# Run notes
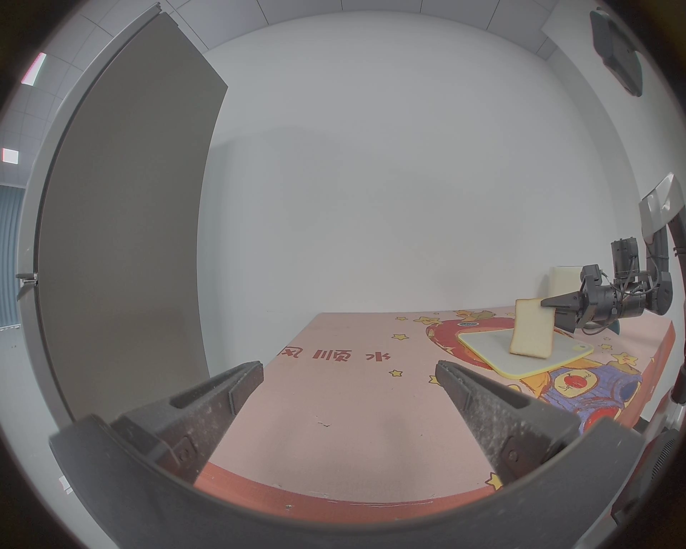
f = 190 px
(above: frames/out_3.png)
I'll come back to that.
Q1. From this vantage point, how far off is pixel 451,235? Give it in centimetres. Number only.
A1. 59.5

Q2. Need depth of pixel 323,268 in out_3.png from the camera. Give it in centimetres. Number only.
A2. 61.7

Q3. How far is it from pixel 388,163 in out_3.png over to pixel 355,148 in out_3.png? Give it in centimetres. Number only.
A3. 13.1

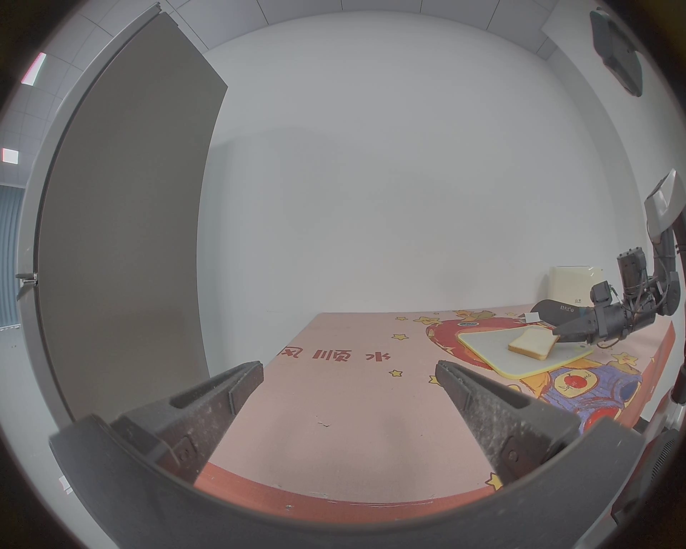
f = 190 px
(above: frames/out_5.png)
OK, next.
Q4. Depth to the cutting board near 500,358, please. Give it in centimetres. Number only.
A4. 24.5

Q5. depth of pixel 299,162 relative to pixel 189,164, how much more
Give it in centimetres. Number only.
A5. 21.8

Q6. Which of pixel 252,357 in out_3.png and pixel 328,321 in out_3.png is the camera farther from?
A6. pixel 252,357 in out_3.png

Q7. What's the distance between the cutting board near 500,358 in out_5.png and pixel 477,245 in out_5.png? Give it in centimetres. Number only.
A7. 47.8

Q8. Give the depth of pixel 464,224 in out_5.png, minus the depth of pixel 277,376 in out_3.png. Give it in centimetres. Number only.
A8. 35.7

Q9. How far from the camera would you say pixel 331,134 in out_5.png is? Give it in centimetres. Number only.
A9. 59.4

